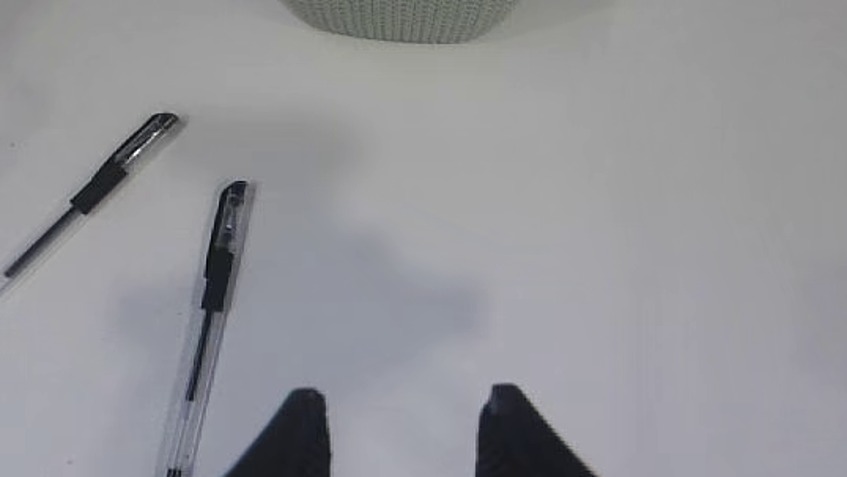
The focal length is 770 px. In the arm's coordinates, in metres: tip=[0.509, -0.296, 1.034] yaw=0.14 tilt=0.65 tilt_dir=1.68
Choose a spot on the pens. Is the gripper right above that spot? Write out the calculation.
Pens: pixel (59, 227)
Going straight down, the gripper lands at: (377, 420)
Error right in the image ≈ -0.157 m
Error up in the image ≈ 0.096 m
Image right, in the arm's axes = (cos(yaw), sin(yaw)) = (cos(0.14), sin(0.14)) = (0.990, 0.140)
Image up, in the arm's axes = (-sin(yaw), cos(yaw)) = (-0.140, 0.990)
Move = error right * image right + error up * image up = -0.157 * (0.990, 0.140) + 0.096 * (-0.140, 0.990) = (-0.169, 0.073) m
Target = tip + move = (0.509, -0.296) + (-0.169, 0.073) = (0.340, -0.223) m
Distance to move = sqrt((-0.169)^2 + 0.073^2) = 0.184 m
Lined up (within 0.02 m)? 0.184 >= 0.02, so no
